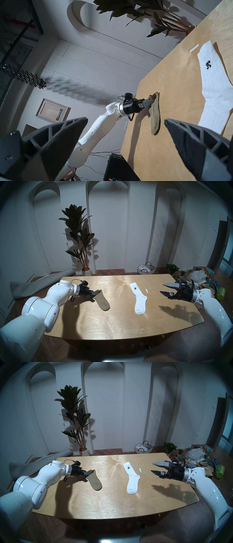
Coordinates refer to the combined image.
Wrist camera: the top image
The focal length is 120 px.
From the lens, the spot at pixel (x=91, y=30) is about 246.2 cm away.
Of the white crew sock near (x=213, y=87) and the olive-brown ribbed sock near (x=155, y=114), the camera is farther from the olive-brown ribbed sock.
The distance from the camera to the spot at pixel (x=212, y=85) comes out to 24.5 cm.
